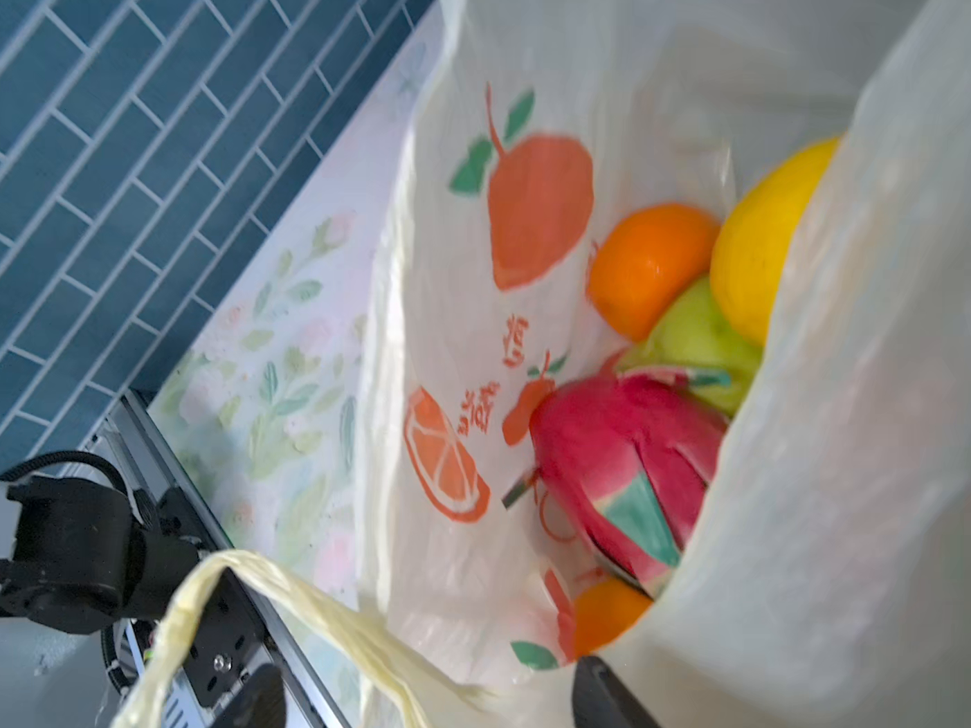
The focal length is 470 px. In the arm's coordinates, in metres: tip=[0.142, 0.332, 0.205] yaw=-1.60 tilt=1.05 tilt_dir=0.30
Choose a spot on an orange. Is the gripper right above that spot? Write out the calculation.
Orange: at (652, 256)
Spot straight below the gripper: (599, 682)
Offset right in the image ≈ 0.075 m
Offset up in the image ≈ 0.188 m
Image right, in the arm's axes = (cos(yaw), sin(yaw)) = (cos(-1.60), sin(-1.60)) = (-0.029, -1.000)
Image up, in the arm's axes = (-sin(yaw), cos(yaw)) = (1.000, -0.029)
Move = offset right * image right + offset up * image up = 0.075 * (-0.029, -1.000) + 0.188 * (1.000, -0.029) = (0.186, -0.080) m
New position = tip + move = (0.142, 0.332) + (0.186, -0.080) = (0.328, 0.252) m
Distance to move = sqrt(0.186^2 + (-0.080)^2) = 0.202 m
Lined up (within 0.02 m)? 0.202 >= 0.02, so no
